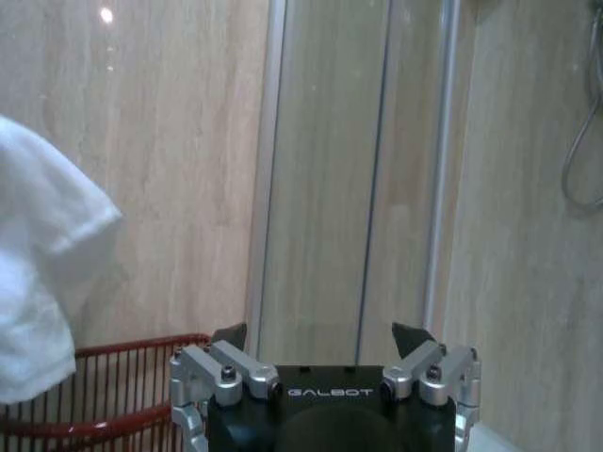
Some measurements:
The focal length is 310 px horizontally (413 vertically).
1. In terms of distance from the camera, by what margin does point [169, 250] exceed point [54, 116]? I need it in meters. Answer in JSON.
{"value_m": 0.118}
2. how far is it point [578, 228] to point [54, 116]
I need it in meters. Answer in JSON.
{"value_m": 1.318}
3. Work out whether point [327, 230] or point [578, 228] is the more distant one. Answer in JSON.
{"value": "point [578, 228]"}
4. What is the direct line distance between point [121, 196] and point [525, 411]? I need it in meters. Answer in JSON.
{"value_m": 1.219}
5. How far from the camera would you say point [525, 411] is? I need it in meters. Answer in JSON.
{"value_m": 0.958}
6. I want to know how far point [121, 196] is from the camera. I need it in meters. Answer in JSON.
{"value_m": 0.636}
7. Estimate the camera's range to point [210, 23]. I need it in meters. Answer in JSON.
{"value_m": 0.695}
